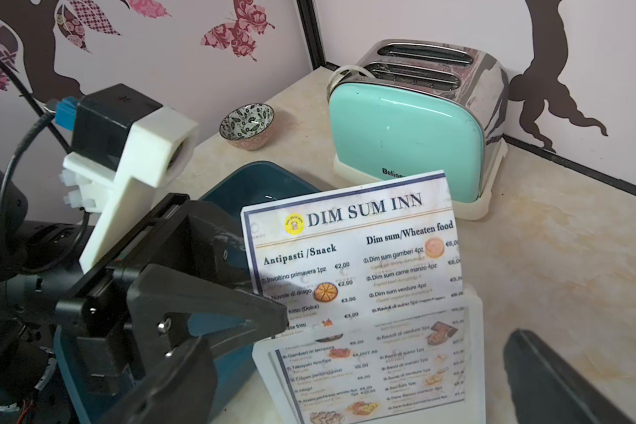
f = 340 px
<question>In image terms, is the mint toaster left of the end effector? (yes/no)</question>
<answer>No</answer>
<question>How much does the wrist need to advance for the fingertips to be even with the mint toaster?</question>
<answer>The along-axis distance from the fingertips to the mint toaster works out to 37.0 centimeters.</answer>
